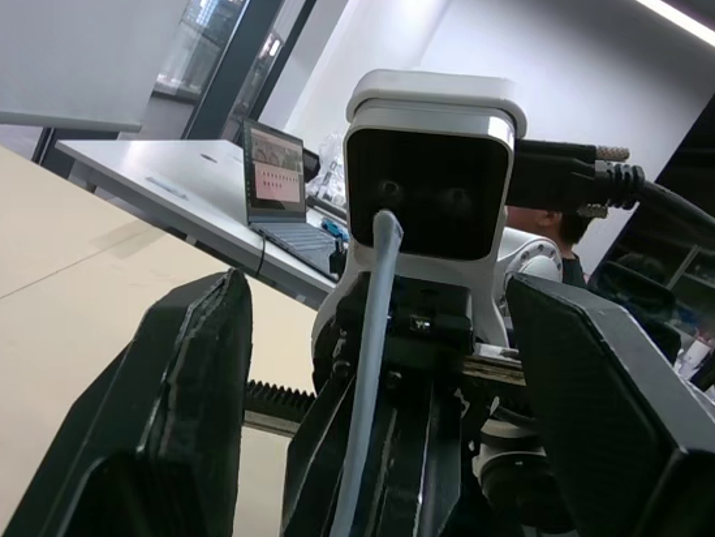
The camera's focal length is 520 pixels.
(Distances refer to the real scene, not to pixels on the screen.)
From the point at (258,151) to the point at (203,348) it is 44 inches.
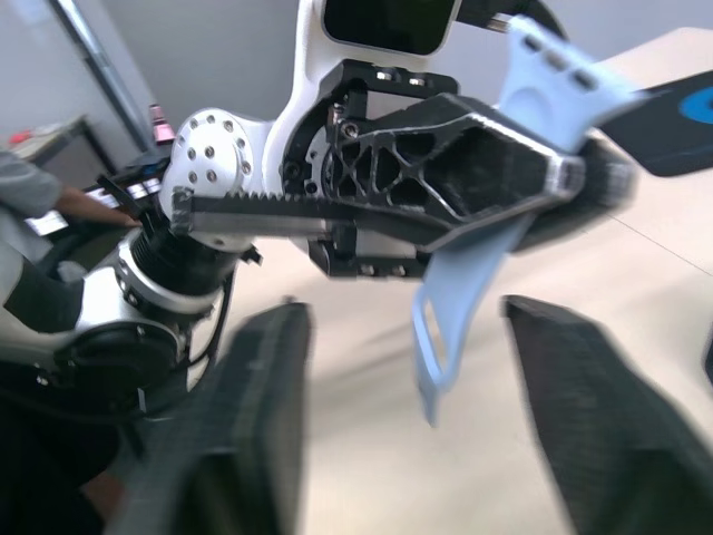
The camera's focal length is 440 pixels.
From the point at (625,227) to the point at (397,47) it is 12 inches.
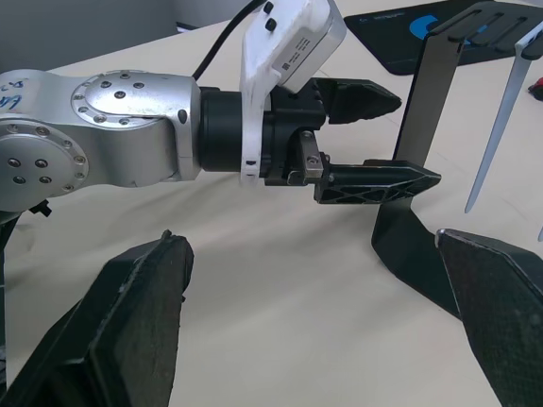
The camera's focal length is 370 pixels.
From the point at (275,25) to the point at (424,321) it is 8 inches.
